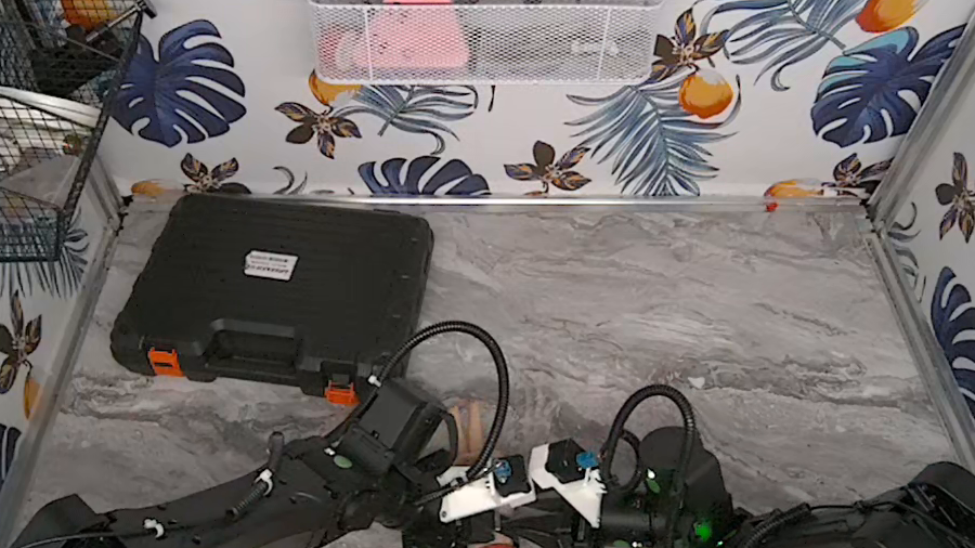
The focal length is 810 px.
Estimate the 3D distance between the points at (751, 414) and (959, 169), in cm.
45.5
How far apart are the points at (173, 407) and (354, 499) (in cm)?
46.3
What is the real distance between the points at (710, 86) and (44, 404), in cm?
99.6
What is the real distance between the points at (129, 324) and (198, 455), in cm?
18.6
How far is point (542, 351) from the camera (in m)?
1.073
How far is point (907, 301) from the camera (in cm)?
118.2
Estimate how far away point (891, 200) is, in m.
1.226
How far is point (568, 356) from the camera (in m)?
1.070
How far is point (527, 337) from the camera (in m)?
1.092
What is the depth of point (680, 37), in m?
1.053
